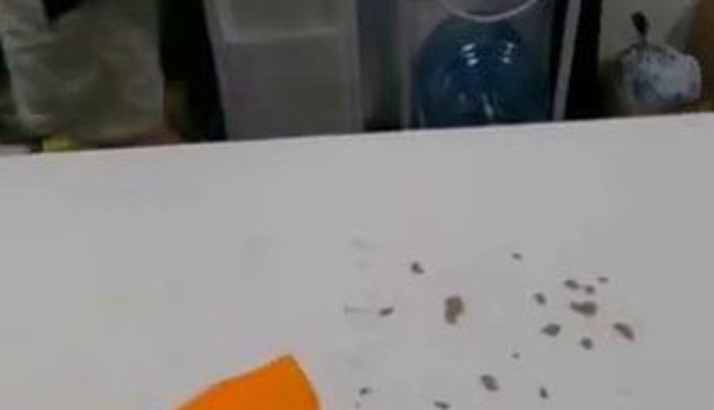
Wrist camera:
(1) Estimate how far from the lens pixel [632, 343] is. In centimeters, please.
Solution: 29
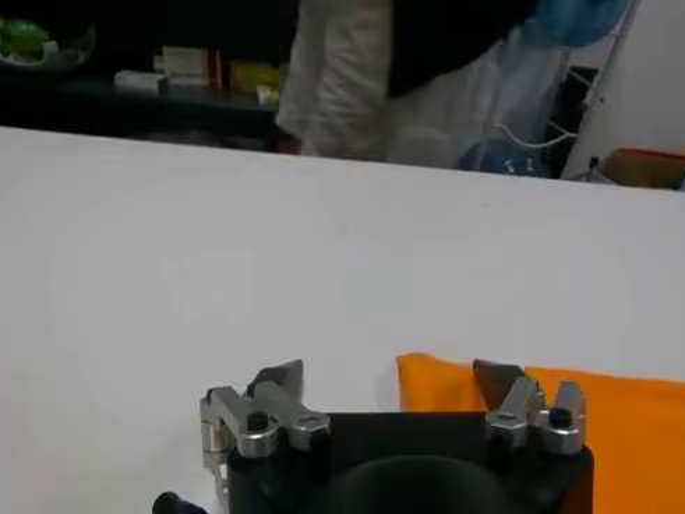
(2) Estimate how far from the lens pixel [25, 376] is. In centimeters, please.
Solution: 22
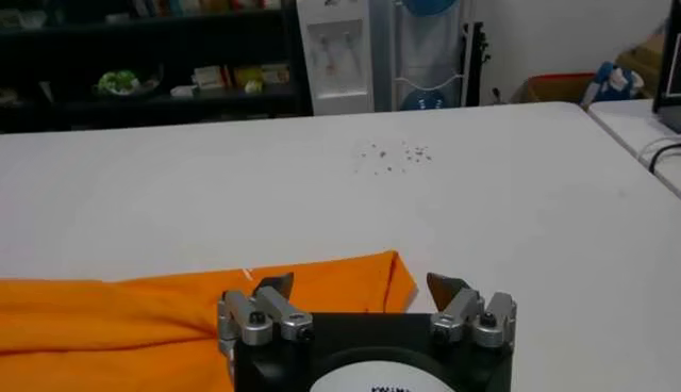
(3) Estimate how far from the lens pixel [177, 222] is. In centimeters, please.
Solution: 46
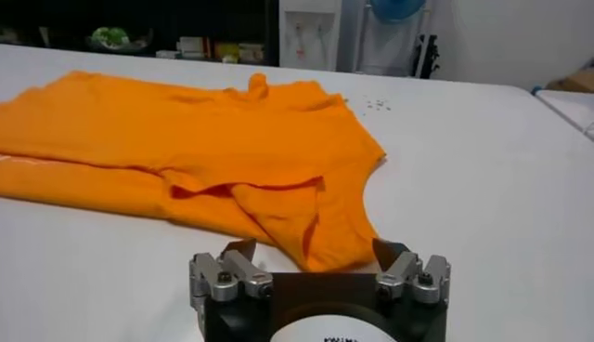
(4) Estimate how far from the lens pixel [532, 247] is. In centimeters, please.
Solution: 25
